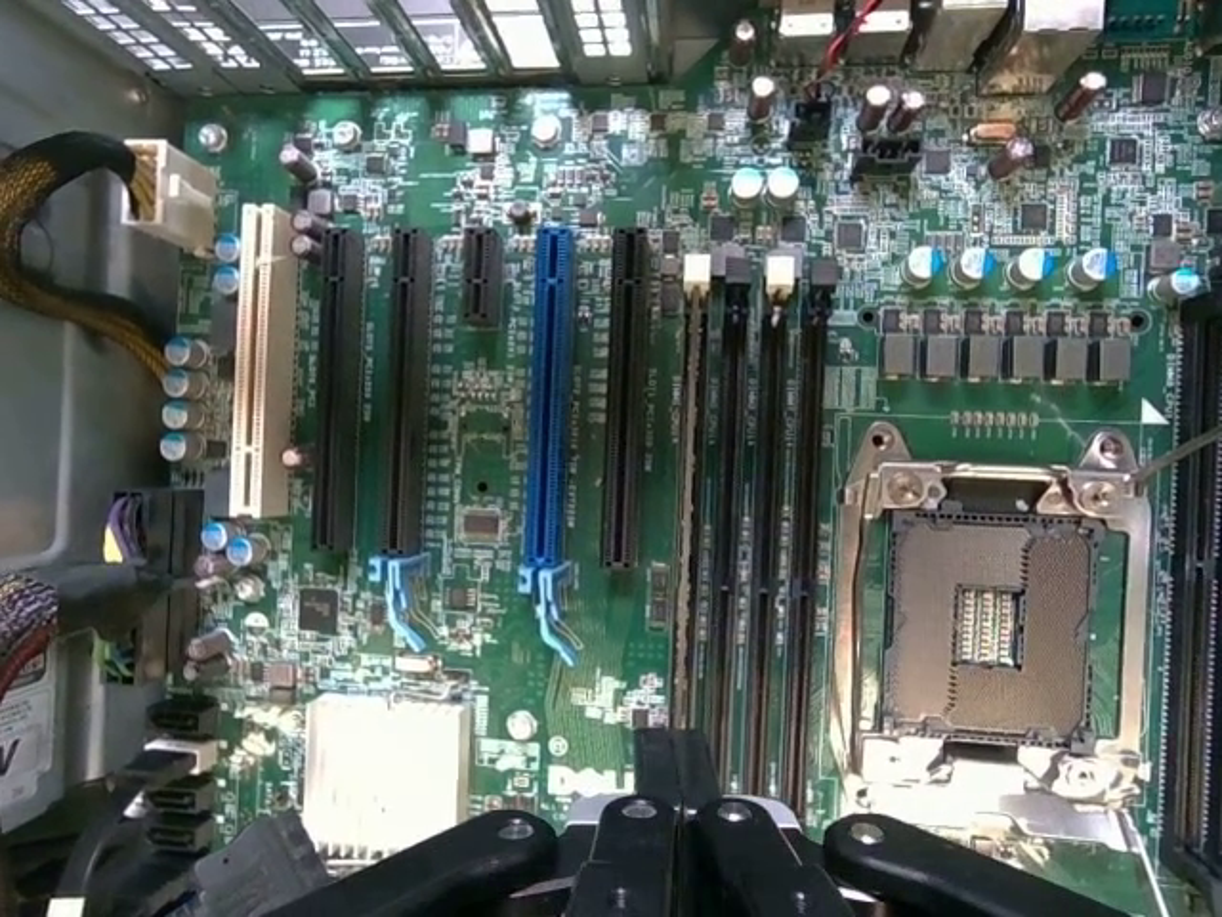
width across the processor socket located at column 993, row 614 (mm): 48
estimated depth of the processor socket located at column 993, row 614 (mm): 194
camera range to the ram located at column 690, row 497 (mm): 200
